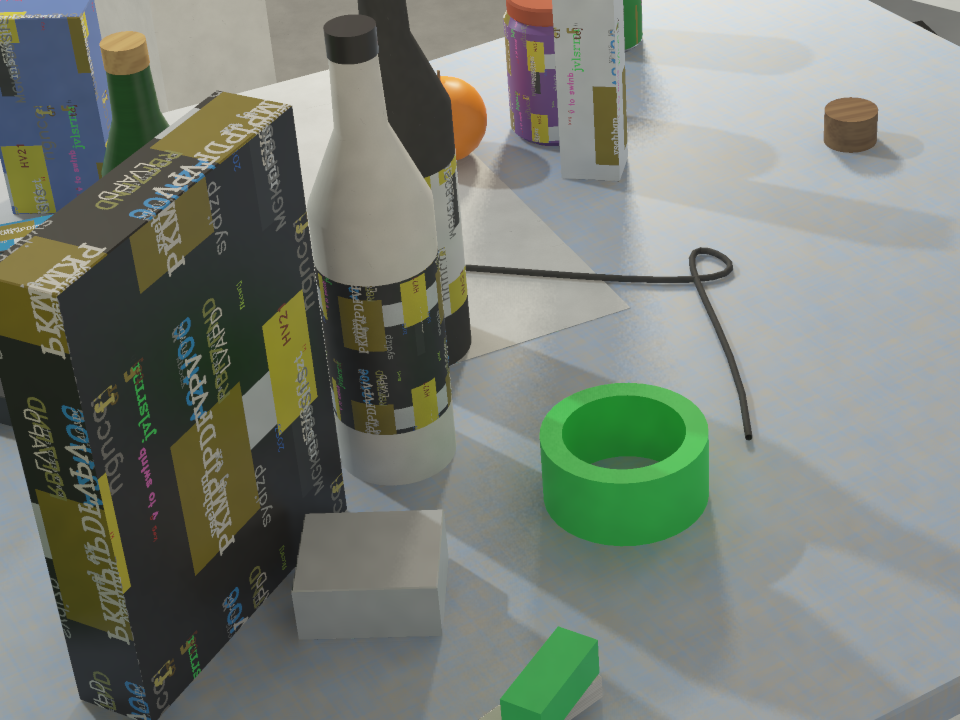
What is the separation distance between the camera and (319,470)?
4.006 feet

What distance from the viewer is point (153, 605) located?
1090 mm

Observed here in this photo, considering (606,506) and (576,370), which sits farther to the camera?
(576,370)

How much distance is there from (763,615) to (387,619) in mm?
216

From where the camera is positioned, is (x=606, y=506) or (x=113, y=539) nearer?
(x=113, y=539)

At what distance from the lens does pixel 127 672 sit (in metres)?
1.100

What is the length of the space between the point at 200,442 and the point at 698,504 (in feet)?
1.038

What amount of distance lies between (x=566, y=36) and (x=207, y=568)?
57.4 cm

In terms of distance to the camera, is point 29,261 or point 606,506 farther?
point 606,506

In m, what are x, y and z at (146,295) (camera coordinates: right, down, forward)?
(-0.169, -0.033, 1.022)

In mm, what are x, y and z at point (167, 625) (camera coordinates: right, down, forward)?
(-172, 146, 1107)

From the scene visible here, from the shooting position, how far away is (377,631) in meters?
1.160

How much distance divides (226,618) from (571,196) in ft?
1.762

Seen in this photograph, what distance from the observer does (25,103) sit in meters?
1.545

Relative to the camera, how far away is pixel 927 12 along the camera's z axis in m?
2.790

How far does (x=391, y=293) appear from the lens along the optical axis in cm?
120.1

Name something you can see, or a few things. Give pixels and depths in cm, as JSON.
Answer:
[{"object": "block", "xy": [553, 678], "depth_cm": 106.6}]

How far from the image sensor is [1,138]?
1.565m
